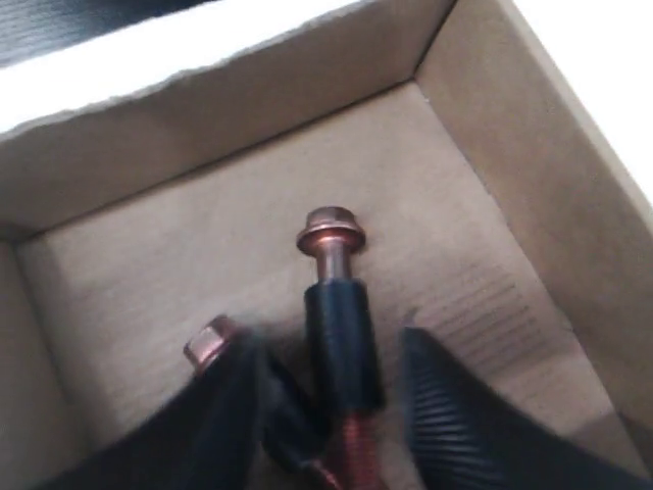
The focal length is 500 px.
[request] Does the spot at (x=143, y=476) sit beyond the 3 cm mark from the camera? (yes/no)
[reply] yes
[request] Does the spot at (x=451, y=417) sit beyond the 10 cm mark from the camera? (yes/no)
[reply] no
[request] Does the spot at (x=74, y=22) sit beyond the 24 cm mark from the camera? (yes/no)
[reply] no
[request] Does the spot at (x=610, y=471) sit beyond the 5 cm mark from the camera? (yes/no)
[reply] yes
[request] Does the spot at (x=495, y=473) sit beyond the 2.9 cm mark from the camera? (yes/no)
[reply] yes
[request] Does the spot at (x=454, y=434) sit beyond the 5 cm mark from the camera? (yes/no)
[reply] yes
